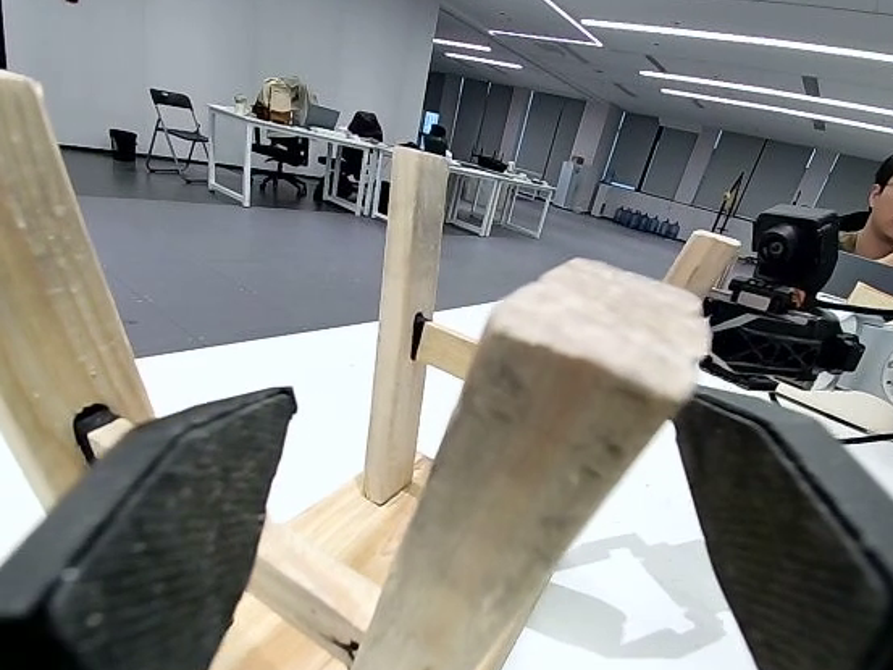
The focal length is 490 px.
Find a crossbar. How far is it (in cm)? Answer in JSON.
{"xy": [454, 349], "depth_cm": 26.4}
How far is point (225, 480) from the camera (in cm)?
8.1
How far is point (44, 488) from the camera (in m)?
0.13
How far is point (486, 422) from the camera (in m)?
0.08
